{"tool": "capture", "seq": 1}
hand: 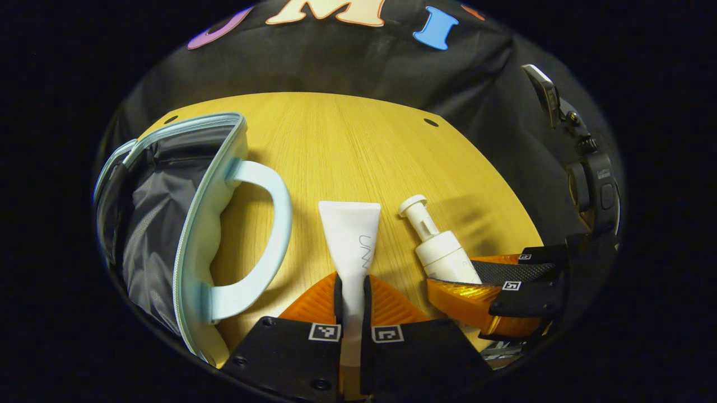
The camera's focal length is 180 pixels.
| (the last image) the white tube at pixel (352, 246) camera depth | 139 millimetres |
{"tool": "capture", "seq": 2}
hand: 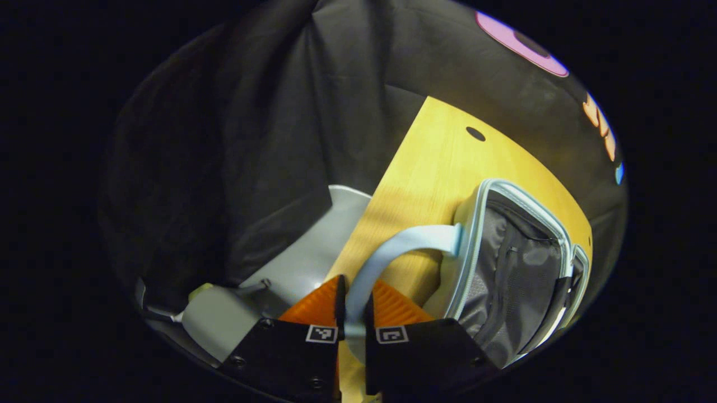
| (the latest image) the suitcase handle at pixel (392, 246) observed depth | 132 millimetres |
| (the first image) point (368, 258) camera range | 138 millimetres |
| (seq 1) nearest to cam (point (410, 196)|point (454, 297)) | Point (454, 297) |
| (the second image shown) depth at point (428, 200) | 220 millimetres |
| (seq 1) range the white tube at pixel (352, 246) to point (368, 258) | 17 millimetres |
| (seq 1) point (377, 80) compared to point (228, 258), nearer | Point (228, 258) |
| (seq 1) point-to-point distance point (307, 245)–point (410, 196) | 158 millimetres |
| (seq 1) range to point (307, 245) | 166 millimetres |
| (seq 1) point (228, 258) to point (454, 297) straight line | 205 millimetres |
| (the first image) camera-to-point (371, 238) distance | 145 millimetres |
